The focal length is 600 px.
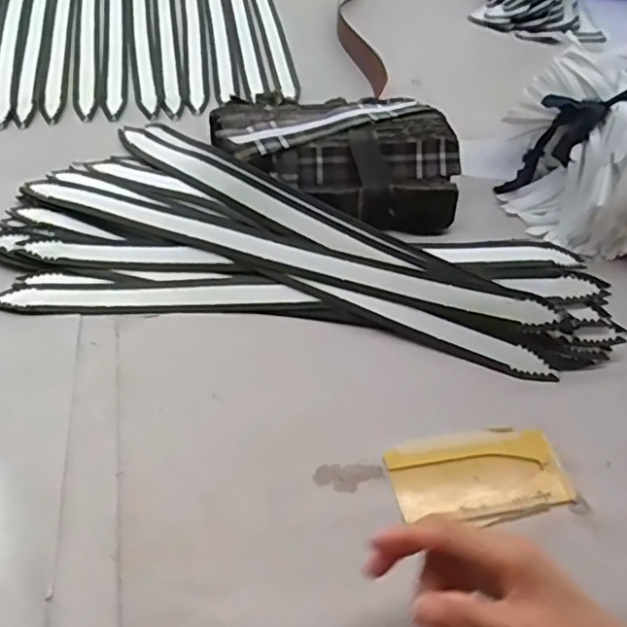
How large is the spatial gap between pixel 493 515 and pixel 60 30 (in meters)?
0.944

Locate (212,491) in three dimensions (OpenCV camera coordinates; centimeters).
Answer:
(-7.7, 13.7, 45.4)

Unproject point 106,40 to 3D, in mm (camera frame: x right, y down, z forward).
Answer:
(-318, -418, 937)

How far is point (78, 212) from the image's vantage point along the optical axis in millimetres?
638

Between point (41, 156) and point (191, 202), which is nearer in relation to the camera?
point (191, 202)

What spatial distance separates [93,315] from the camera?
0.569 m

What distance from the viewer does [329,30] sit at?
101.1 centimetres

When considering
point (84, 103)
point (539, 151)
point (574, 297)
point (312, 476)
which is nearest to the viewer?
point (312, 476)

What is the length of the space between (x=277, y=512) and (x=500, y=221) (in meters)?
0.441

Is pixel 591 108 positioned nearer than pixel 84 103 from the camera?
Yes

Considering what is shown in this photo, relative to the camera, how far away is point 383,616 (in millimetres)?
399

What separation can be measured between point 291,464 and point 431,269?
0.226 m

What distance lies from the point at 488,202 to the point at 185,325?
388mm

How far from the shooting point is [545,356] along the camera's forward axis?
55.0 centimetres

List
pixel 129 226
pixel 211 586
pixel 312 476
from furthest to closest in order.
pixel 129 226, pixel 312 476, pixel 211 586

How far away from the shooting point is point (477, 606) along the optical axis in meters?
0.313

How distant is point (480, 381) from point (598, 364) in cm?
11.3

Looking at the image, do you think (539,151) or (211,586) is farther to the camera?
(539,151)

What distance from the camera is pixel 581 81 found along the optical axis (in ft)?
2.329

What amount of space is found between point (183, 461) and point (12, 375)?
182 millimetres

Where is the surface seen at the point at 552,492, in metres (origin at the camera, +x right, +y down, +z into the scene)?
(0.187, 0.141, 0.471)

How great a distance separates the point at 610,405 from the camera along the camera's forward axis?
21.01 inches

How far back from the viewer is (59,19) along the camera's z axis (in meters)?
0.978
